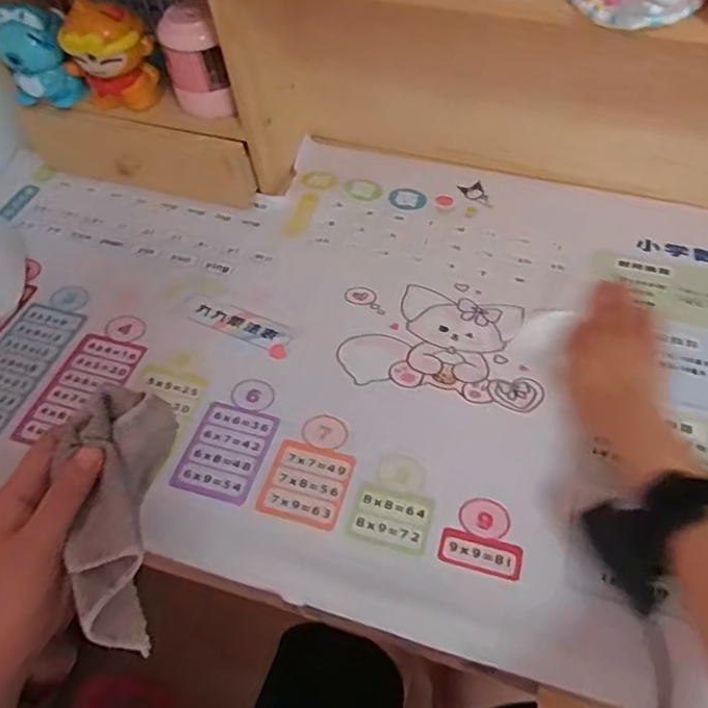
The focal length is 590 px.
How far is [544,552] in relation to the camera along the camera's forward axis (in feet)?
1.46

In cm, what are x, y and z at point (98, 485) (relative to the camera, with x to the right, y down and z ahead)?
(-15.4, 7.7, 38.9)

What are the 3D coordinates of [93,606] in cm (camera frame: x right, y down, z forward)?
(-14.3, 13.8, 36.4)

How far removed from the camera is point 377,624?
44.1cm

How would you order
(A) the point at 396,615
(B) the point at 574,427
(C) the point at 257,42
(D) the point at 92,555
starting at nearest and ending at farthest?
(D) the point at 92,555
(A) the point at 396,615
(B) the point at 574,427
(C) the point at 257,42

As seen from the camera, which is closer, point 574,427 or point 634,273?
point 574,427

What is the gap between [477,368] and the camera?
1.745ft

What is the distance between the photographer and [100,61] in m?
0.56

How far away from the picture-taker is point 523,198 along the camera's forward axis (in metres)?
0.64

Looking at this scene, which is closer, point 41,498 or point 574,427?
point 41,498

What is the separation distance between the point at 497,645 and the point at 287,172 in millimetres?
518

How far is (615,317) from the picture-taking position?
534mm

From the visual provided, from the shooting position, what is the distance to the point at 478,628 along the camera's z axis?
43.3 centimetres

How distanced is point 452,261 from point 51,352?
0.39m

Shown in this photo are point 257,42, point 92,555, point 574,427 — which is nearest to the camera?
point 92,555

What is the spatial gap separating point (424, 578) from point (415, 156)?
0.47 meters

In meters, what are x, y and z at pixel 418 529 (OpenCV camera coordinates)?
(0.052, 0.130, 0.462)

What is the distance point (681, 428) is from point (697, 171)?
1.001 feet

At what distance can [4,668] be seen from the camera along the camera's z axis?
14.90 inches

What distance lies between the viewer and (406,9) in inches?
21.62

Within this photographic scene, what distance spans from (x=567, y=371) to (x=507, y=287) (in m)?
0.11

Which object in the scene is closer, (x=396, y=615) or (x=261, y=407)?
(x=396, y=615)

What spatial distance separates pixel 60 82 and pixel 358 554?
1.812 ft
